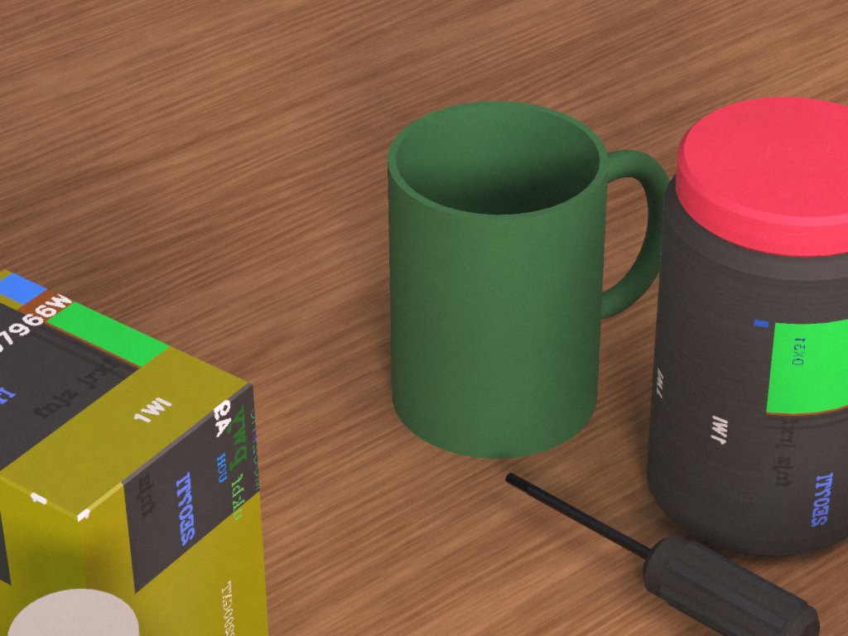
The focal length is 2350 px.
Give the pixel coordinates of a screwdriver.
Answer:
(701,580)

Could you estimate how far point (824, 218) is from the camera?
72.1cm

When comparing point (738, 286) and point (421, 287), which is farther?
point (421, 287)

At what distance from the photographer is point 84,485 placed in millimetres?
588

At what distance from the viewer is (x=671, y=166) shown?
3.298 feet

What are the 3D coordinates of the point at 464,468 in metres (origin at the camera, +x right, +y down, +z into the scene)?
(0.014, 0.054, 0.844)

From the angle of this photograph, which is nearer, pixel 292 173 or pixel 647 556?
pixel 647 556

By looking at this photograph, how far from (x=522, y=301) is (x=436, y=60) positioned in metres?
0.29

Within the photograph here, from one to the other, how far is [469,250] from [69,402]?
21.6cm

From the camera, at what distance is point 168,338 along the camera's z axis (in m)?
0.91

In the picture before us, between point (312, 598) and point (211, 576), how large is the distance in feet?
0.51

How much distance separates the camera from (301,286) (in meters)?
0.94

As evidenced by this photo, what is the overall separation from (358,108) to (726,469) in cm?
32.9

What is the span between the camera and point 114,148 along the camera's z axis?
1.02 metres

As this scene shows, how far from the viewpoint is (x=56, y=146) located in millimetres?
1021

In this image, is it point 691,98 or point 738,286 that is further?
point 691,98

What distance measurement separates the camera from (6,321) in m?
0.64

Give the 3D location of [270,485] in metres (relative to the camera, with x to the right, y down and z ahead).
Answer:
(-0.055, 0.060, 0.837)
